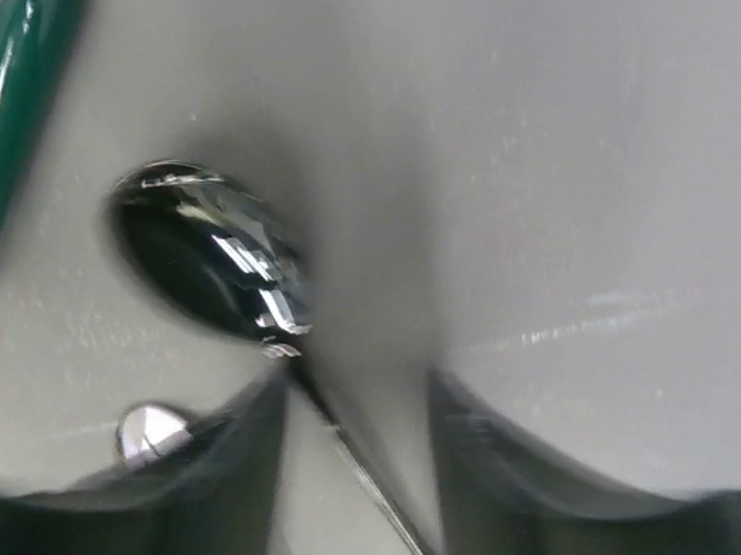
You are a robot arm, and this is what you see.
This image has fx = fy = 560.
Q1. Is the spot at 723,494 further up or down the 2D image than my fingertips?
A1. down

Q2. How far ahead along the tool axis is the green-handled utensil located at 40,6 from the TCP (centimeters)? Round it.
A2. 4 centimeters

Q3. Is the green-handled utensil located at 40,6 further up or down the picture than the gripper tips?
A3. up

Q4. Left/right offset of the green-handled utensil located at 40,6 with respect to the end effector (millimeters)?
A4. 64 millimeters to the left

